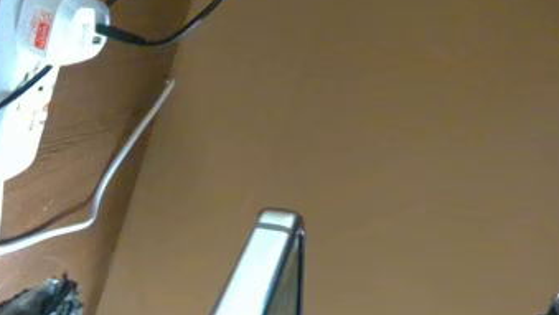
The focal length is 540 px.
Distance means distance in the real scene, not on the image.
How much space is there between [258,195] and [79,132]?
11.56 inches

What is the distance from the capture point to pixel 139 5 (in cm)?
58.7

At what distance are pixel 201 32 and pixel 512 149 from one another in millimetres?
462

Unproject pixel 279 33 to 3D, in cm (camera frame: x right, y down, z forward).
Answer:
(0.1, -17.2, 74.0)

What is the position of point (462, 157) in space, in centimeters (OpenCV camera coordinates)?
(25.4, 0.0, 72.7)

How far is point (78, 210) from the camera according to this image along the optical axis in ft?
2.140

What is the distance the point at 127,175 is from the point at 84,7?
0.440m

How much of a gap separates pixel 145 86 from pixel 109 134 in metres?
0.090

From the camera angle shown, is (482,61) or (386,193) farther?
(386,193)

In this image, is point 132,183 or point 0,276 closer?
point 0,276

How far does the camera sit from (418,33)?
0.705 m

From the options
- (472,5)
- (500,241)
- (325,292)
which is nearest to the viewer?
(472,5)

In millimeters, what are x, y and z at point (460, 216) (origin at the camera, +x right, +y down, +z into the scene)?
(256, 84, 744)

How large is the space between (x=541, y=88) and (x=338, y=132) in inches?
11.08

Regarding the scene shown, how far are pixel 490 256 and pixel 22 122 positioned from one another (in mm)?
619

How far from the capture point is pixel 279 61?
29.44 inches

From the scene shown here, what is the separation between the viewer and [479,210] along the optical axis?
738 millimetres

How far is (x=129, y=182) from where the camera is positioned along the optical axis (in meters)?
0.796

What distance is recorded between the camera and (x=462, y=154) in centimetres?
72.6

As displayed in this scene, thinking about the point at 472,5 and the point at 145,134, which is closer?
the point at 472,5

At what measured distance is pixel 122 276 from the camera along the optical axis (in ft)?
2.844

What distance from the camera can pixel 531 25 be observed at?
67.7cm

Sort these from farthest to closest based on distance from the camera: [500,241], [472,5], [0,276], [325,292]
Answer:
[325,292]
[500,241]
[472,5]
[0,276]
